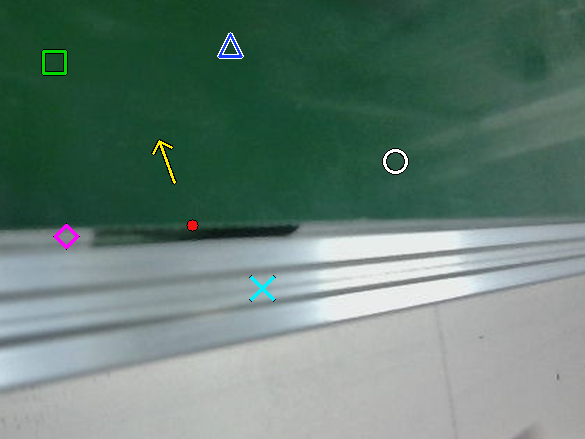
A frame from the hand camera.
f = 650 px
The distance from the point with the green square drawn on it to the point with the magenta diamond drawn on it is 1 in.
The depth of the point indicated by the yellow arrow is 4 in.
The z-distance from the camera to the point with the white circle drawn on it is 6 in.
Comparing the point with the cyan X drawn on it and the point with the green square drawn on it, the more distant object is the point with the cyan X drawn on it.
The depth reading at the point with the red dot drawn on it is 4 in.
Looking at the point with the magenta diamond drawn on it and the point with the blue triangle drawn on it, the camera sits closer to the point with the magenta diamond drawn on it.
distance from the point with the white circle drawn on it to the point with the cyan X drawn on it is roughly 2 in
